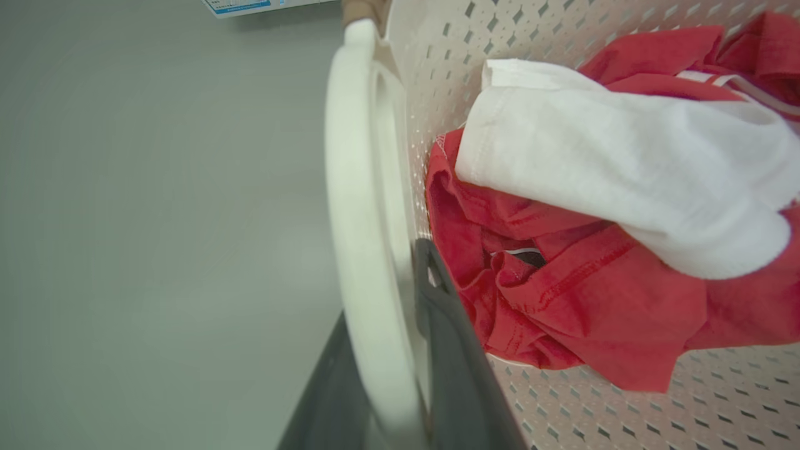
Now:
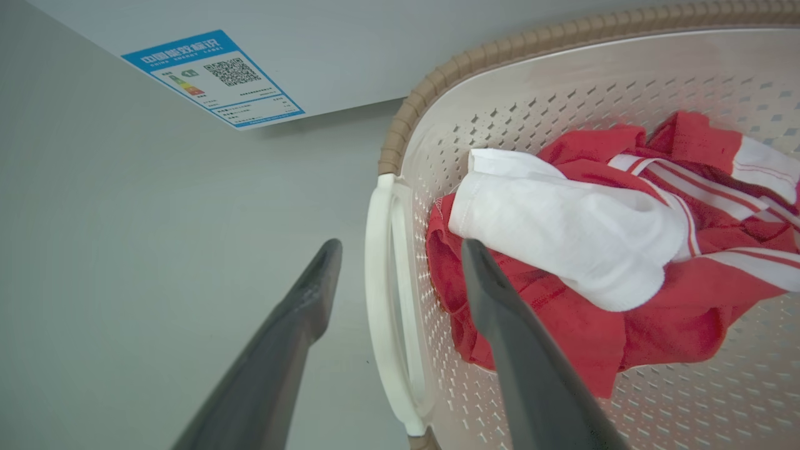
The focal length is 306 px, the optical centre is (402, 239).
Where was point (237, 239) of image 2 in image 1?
[203, 78]
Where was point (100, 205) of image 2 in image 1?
[77, 58]
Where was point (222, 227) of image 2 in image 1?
[189, 70]
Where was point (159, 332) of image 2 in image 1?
[135, 153]
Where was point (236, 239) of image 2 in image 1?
[202, 78]
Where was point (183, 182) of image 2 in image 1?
[154, 34]
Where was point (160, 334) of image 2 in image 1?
[136, 154]
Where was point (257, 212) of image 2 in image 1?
[220, 57]
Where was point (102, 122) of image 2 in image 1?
out of view
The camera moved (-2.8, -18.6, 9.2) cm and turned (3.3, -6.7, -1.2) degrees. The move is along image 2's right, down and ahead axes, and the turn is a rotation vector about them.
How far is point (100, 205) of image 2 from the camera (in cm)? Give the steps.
Match in image 1: (77, 58)
Lens distortion: too large to triangulate
Depth ≈ 33.9 cm
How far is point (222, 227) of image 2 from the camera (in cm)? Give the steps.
Match in image 1: (189, 70)
Lens distortion: too large to triangulate
Depth ≈ 32.4 cm
